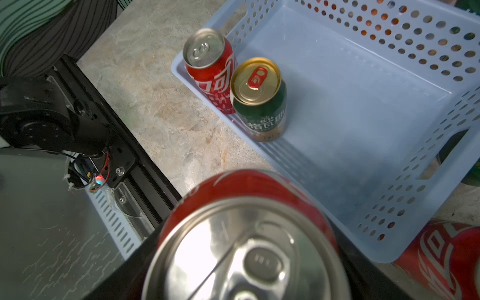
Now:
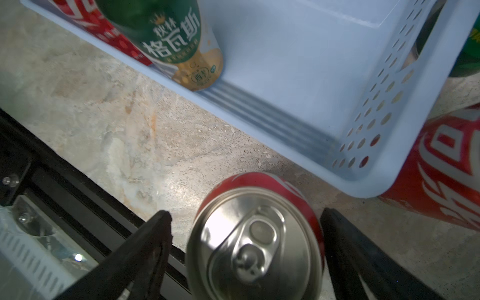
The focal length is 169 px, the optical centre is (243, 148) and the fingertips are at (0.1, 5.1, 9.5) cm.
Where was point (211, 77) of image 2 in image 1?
[276, 137]
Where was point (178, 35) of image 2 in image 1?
[271, 122]
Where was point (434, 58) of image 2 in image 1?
[442, 180]
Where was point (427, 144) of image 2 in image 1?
[425, 239]
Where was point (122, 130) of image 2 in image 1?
[200, 155]
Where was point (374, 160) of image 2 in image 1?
[388, 238]
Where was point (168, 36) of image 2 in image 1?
[266, 122]
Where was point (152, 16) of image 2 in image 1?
[263, 116]
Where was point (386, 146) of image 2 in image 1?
[397, 232]
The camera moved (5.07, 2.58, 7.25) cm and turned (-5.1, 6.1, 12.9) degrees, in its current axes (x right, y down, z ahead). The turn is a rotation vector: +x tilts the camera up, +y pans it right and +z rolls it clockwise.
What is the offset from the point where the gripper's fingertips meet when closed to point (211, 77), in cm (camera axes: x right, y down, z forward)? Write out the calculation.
Match in image 1: (276, 137)
Lens distortion: small
Without the rotation = (276, 137) rotated by (5.1, -6.1, -12.9) degrees = (253, 117)
Shift in x = 253 - 211 = 42 px
Pixels from centre = 253 - 243 = 10 px
Depth = (focal length * move right - pixels from centre * move ahead) / shift = (169 * 5.07 - 10 * 7.25) / 42 = (856.83 - 72.5) / 42 = 784.33 / 42 = 18.7 cm
Right of the camera: about -3.5 cm
Down from the camera: about -7.3 cm
Offset = (right, down, depth) - fingertips = (-3.5, -7.3, 18.7) - (0.1, 5.1, 9.5) = (-3.6, -12.4, 9.2) cm
Between the fingers? no
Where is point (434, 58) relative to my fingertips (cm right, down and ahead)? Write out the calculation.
Match in image 1: (442, 180)
Lens distortion: small, but non-square pixels can throw off triangulation
Estimated depth: about 9.4 cm
Right of the camera: about 10.7 cm
Down from the camera: about -4.7 cm
Offset = (right, down, depth) - fingertips = (10.7, -4.7, 9.4) - (0.1, 5.1, 9.5) = (10.6, -9.8, -0.1) cm
Between the fingers? no
